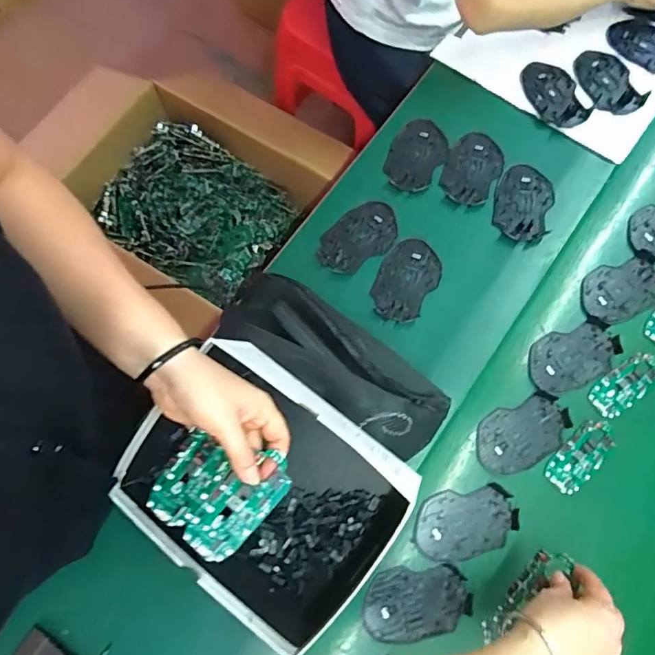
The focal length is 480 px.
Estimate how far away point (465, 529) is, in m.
0.54
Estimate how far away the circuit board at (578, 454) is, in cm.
56.3
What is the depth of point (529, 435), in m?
0.57
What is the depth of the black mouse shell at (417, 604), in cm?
52.1
